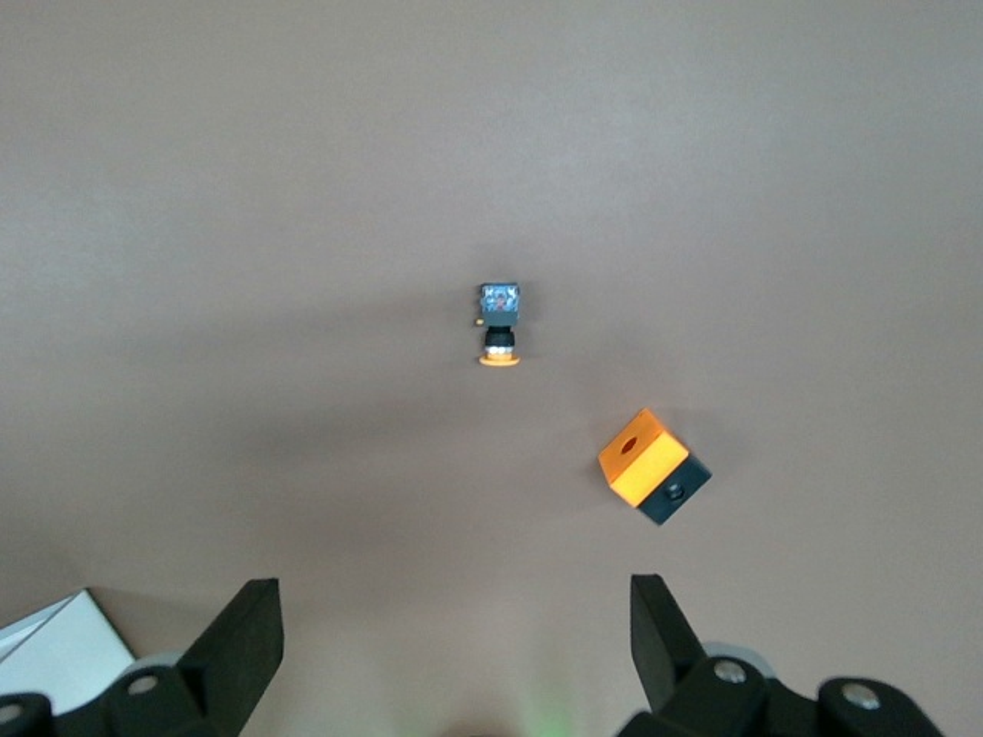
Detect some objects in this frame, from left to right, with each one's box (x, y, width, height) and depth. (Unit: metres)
1. white box: [0, 590, 134, 124], 0.605 m
2. small toy figure: [476, 283, 45, 84], 0.557 m
3. orange and black block: [599, 408, 112, 117], 0.545 m

